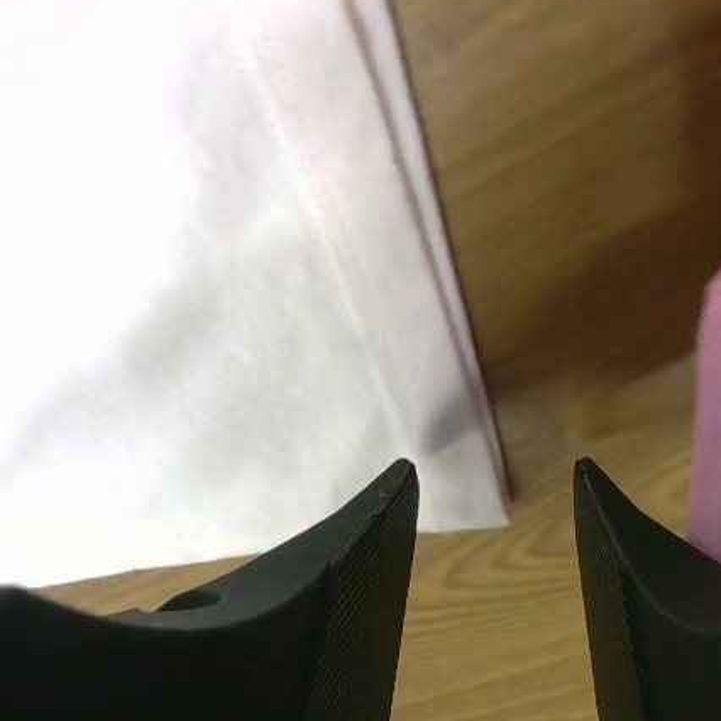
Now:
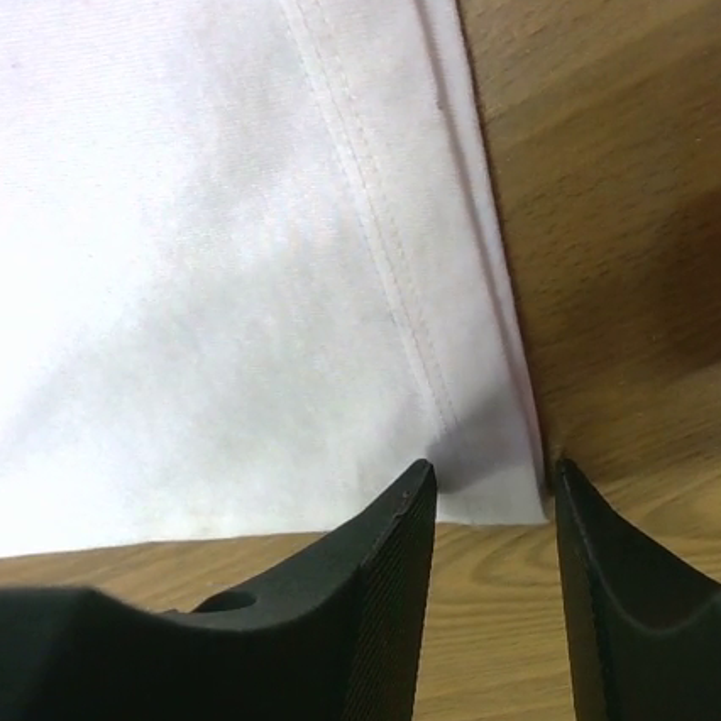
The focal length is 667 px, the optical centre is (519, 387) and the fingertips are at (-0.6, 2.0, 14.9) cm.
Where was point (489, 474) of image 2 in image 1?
[452, 483]
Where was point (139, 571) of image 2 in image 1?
[123, 599]
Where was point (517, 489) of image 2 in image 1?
[479, 497]
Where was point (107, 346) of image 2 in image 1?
[92, 382]
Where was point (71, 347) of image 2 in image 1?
[58, 386]
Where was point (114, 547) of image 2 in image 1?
[99, 578]
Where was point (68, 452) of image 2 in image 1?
[56, 483]
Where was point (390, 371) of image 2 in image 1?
[358, 395]
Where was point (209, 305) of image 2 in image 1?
[190, 343]
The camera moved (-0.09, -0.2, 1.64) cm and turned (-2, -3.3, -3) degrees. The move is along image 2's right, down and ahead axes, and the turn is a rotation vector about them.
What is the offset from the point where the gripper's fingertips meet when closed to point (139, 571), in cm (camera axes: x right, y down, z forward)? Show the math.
Match in image 1: (123, 599)
Lens distortion: small
Without the rotation = (123, 599) rotated by (2, 3.3, 3) degrees = (167, 548)
Shift in x = 167 − 139 = 28 px
Pixels from centre = 167 − 519 = -352 px
Depth = (focal length × move right − pixels from centre × move ahead) ÷ shift = (667 × (-0.09) − (-352) × 1.64) ÷ 28 = (-60.03 − (-577.28)) ÷ 28 = 517.25 ÷ 28 = 18.5 cm
Right of the camera ≈ -10.7 cm
Down from the camera ≈ 5.2 cm
From the fingertips = (right, down, depth) − fingertips = (-10.7, 5.2, 18.5) − (-0.6, 2.0, 14.9) = (-10.1, 3.2, 3.6) cm
If I closed now, would that point be between the fingertips? no
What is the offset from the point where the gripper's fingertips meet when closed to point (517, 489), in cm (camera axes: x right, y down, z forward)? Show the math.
Match in image 1: (479, 497)
Lens distortion: small
Without the rotation = (479, 497) rotated by (2, 3.3, 3) degrees = (513, 472)
Shift in y = 472 − 489 = -17 px
Pixels from centre = 472 − 387 = 85 px
Depth = (focal length × move down − pixels from centre × move ahead) ÷ shift = (667 × (-0.2) − 85 × 1.64) ÷ (-17) = (-133.4 − 139.4) ÷ (-17) = -272.8 ÷ (-17) = 16.0 cm
Right of the camera = (x − centre x) × depth ÷ focal length = (517 − 519) × 16.0 ÷ 667 = 0.0 cm
Down from the camera = (y − centre y) × depth ÷ focal length = (489 − 387) × 16.0 ÷ 667 = 2.4 cm
From the fingertips = (right, down, depth) − fingertips = (0.0, 2.4, 16.0) − (-0.6, 2.0, 14.9) = (0.6, 0.4, 1.1) cm
If I closed now, would that point be between the fingertips? maybe
